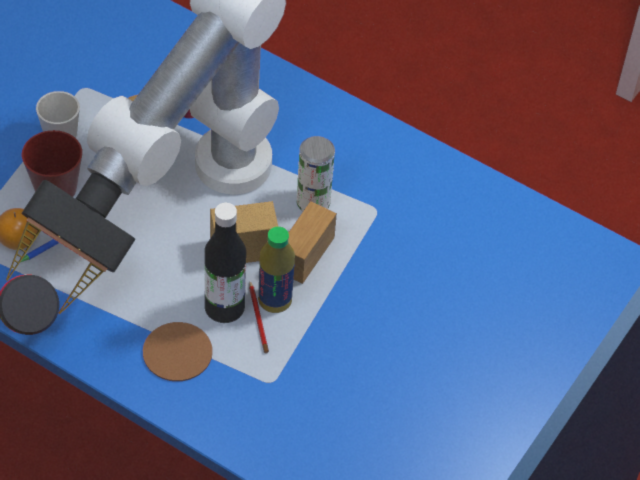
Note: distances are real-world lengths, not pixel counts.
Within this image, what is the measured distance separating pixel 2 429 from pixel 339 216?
0.965m

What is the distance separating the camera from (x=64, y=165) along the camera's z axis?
2.824 m

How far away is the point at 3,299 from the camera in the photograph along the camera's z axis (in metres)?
2.549

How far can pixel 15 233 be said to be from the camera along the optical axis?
2.705 m

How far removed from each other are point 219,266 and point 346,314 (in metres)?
0.236

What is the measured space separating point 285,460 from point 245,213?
0.388m

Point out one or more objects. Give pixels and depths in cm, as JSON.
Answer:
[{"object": "can", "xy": [28, 304], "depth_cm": 255.8}, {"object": "block", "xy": [311, 238], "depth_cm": 270.9}]

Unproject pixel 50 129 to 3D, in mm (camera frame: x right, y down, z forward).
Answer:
(-417, -171, 2815)

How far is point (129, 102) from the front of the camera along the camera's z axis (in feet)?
8.583

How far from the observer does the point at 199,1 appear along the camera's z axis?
2562mm

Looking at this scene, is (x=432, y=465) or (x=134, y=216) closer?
(x=432, y=465)

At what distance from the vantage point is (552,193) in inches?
151.29

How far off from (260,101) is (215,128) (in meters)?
0.085

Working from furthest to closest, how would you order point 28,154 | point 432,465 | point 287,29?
point 287,29, point 28,154, point 432,465

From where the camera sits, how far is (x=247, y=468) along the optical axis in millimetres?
2542

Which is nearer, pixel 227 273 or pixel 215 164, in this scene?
pixel 227 273

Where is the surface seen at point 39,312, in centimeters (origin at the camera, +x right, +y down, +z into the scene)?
(-39.5, 10.2, 256.2)

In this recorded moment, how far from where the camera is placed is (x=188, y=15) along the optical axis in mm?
3059
